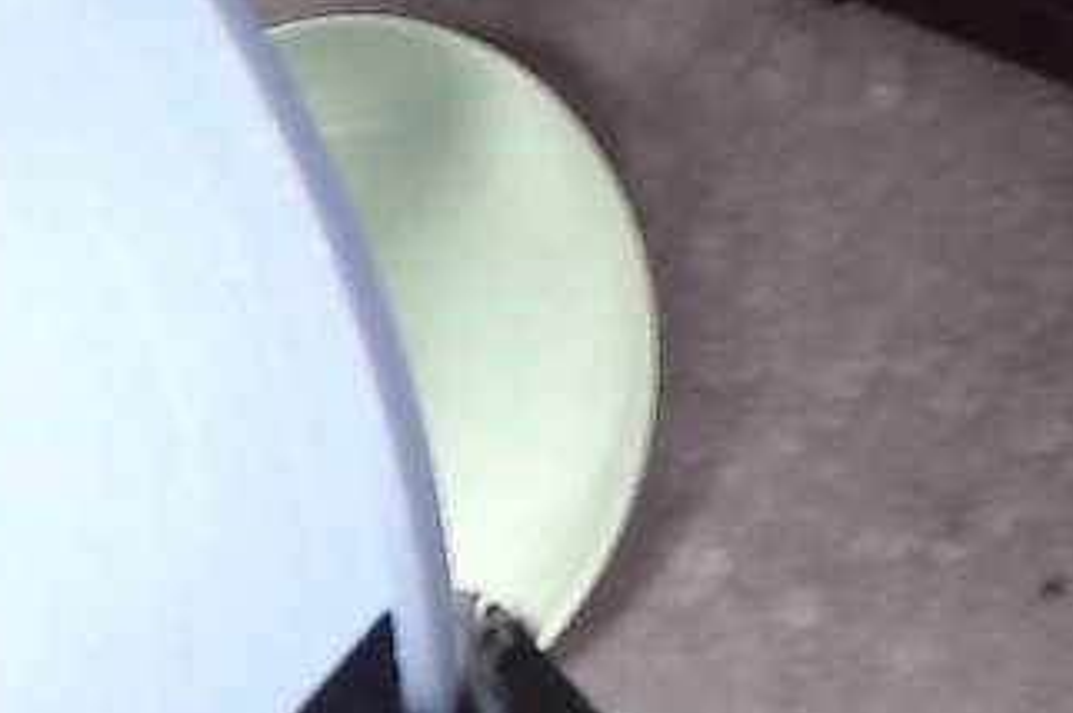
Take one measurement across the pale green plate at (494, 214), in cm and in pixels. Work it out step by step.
Real size ≈ 15.4 cm
Opposite edges: (419, 23), (600, 570)
Size in pixels = sqrt((600 - 419)^2 + (570 - 23)^2) = 576 px
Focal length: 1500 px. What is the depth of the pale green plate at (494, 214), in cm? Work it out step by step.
Distance from the camera = focal length * real size / size in pixels = 1500 * 15.4 / 576 = 40.1 cm
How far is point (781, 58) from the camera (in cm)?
38.3
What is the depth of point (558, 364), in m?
0.394
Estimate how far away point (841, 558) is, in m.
0.356
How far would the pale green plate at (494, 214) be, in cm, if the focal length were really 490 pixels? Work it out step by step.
Distance from the camera = focal length * real size / size in pixels = 490 * 15.4 / 576 = 13.1 cm
